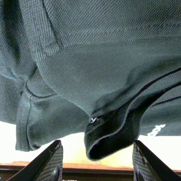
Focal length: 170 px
**Determine how far the end effector tips are from the shirt at pixel (114, 58). In millimeters, please. Roughly is fine. Just the number.**
55

